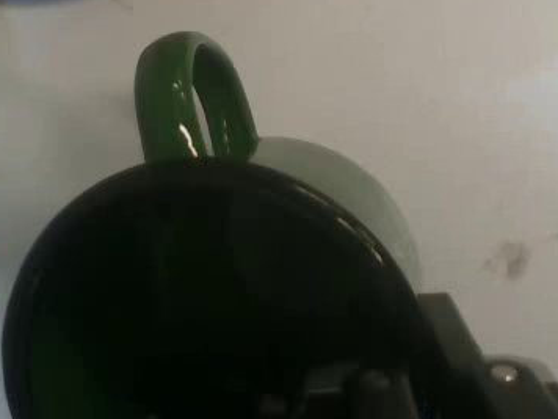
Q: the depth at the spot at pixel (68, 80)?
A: 30.0 centimeters
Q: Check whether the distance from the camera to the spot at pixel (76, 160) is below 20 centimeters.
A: no
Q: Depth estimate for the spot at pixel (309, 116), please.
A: 29.1 centimeters
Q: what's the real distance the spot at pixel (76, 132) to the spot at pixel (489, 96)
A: 12.8 centimeters
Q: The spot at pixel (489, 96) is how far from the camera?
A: 28.4 centimeters
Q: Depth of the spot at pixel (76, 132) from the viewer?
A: 30.0 centimeters
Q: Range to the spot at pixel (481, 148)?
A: 28.4 centimeters
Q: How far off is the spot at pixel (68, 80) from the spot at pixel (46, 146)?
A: 2.2 centimeters
